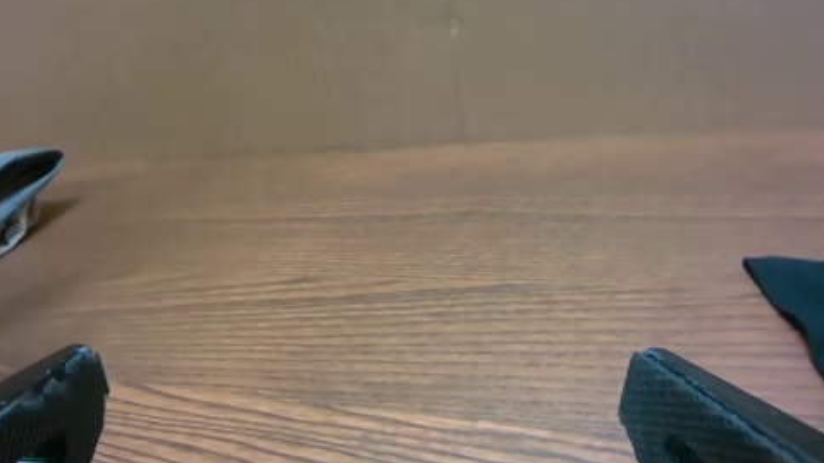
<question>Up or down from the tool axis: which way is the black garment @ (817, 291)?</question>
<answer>down</answer>
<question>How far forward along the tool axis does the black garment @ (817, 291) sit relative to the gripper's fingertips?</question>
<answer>8in</answer>
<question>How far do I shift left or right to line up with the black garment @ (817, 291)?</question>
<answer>right 11in</answer>
